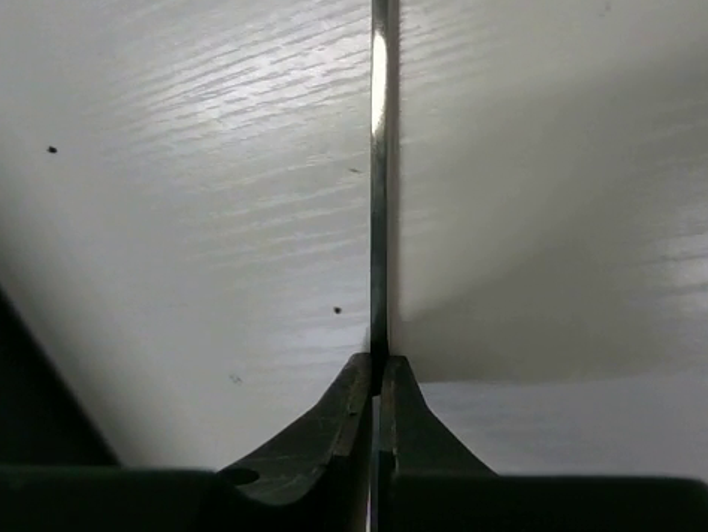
The depth of the spot at pixel column 241, row 117 is 5 in.
The camera is separated from the spot at pixel column 571, row 259 by 5 in.
The spot at pixel column 342, row 293 lies at roughly 6 in from the camera.
In the depth comparison of the spot at pixel column 205, row 389 and the spot at pixel column 263, row 165, the closer one is the spot at pixel column 263, row 165.
Comparing the spot at pixel column 501, row 41 and the spot at pixel column 262, row 220, the more distant object is the spot at pixel column 262, row 220.
From the spot at pixel column 501, row 41 to the spot at pixel column 205, row 389 it is 5 in.
Going straight from the spot at pixel column 342, row 293 to the spot at pixel column 262, row 220 covers 1 in.
